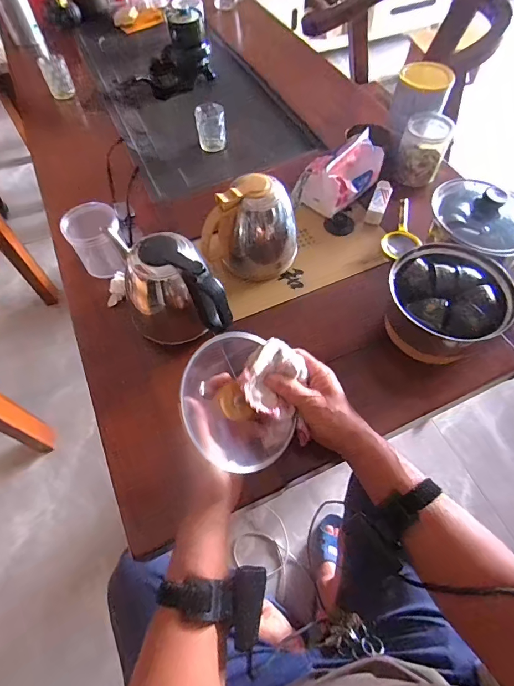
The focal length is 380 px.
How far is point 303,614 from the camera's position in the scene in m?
0.974

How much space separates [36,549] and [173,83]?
1333mm

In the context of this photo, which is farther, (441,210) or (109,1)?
(109,1)

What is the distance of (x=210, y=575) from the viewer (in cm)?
39.2

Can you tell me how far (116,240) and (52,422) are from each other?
89.7cm

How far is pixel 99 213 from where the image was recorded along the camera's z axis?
0.621 metres

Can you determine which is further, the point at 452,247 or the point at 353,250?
the point at 353,250

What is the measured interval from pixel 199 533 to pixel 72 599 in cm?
92.9

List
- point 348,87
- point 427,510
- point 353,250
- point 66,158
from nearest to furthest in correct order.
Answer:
1. point 427,510
2. point 353,250
3. point 66,158
4. point 348,87

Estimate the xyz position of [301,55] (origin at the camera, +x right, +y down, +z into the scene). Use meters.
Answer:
(0.134, -0.876, 1.156)

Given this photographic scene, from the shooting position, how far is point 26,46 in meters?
1.121

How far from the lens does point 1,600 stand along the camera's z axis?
1.044 m

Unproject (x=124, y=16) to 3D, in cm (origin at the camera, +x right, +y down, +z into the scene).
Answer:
(-41.0, -101.2, 117.7)

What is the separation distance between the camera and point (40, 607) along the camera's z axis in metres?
1.037

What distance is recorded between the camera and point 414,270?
53.6 cm

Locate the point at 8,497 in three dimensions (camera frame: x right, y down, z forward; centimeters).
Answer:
(-76.7, 47.7, 117.3)

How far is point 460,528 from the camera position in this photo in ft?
1.297

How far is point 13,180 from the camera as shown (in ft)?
6.609

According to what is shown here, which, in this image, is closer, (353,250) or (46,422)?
(353,250)

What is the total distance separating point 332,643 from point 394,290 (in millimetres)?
514

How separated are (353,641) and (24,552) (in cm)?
98.5

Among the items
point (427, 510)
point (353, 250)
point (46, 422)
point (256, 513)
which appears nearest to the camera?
point (427, 510)

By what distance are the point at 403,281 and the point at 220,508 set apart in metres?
0.385
